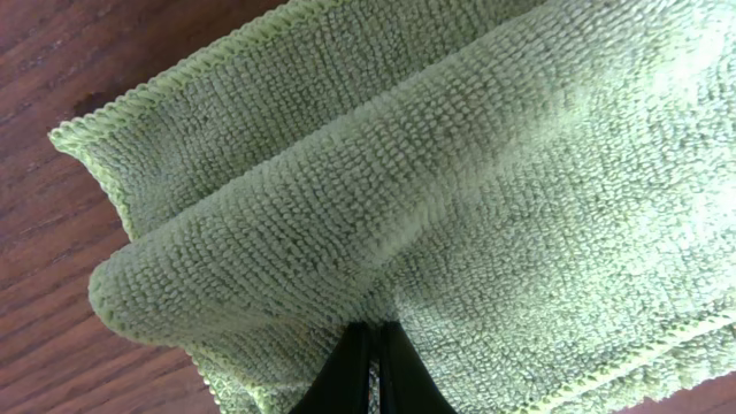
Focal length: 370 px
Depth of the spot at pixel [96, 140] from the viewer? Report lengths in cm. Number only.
8.3

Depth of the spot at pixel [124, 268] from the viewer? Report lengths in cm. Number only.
7.9

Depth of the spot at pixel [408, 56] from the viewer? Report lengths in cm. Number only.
8.1

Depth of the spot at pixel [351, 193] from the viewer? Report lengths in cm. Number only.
7.6

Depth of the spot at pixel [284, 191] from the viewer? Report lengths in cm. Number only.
7.6

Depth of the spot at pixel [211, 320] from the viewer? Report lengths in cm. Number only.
8.3

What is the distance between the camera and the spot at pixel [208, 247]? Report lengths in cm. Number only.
7.7

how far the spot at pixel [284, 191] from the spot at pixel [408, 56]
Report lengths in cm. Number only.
3.9

